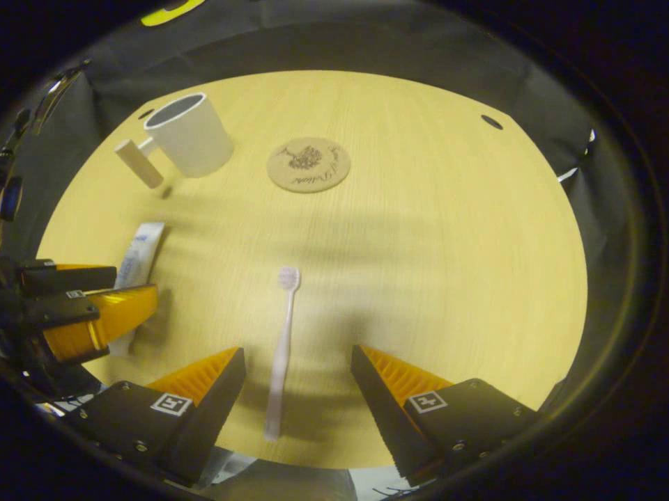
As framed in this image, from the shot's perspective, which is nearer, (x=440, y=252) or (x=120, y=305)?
(x=120, y=305)

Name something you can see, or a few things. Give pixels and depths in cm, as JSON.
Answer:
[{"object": "pale pink toothbrush", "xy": [281, 348], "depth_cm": 14.7}, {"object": "cup", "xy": [188, 133], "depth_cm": 15.1}]

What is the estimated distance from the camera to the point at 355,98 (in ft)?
0.96

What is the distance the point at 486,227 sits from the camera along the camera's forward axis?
19.7 centimetres

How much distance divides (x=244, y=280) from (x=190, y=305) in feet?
0.19

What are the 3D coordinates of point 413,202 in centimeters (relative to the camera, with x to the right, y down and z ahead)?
(7.9, -5.3, 20.7)

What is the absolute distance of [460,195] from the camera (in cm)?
21.3

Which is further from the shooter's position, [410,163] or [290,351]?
[410,163]

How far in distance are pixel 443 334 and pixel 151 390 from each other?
19.9 cm

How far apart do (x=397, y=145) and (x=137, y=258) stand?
1.041 ft

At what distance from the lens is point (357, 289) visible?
0.17 m

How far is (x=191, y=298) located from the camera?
0.16 m

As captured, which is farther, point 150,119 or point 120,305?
point 150,119

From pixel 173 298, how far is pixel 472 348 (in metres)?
0.28

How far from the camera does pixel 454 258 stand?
185 mm

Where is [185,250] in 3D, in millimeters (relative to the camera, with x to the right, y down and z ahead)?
(-142, -1, 181)

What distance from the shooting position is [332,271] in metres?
0.18

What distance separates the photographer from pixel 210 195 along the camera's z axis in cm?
20.7
